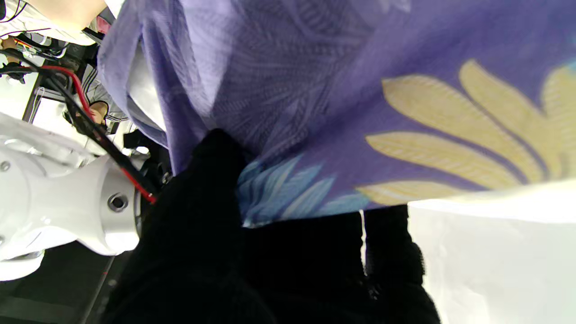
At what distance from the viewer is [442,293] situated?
1.445 feet

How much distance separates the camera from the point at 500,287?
37.7 centimetres

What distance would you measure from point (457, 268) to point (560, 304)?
134 millimetres

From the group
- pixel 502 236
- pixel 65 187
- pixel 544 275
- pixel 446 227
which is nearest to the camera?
pixel 65 187

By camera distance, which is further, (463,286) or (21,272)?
(463,286)

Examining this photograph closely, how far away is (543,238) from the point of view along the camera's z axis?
1.193 ft

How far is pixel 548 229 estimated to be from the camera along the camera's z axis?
0.363 metres

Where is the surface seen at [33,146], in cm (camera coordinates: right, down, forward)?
(-17.0, -1.7, 16.5)

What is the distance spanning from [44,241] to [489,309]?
1.801ft

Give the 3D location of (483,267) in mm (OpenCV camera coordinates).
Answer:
(337, 160, 407)

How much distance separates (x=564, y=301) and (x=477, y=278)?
0.104 m

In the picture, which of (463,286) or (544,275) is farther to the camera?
(463,286)

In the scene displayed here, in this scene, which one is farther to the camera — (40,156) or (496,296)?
(496,296)

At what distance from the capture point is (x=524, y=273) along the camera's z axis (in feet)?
1.188

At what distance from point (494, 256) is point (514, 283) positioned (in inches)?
1.87

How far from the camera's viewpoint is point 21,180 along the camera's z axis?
0.148 meters

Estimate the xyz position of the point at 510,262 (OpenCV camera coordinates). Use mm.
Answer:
(359, 142, 381)

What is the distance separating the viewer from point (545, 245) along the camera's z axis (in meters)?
0.357

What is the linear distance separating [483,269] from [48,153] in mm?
578

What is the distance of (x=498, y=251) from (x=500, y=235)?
0.090 feet

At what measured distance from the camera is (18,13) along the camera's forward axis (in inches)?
42.64

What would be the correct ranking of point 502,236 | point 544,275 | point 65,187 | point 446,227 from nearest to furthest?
point 65,187 < point 544,275 < point 502,236 < point 446,227

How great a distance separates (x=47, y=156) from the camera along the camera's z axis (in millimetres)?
164
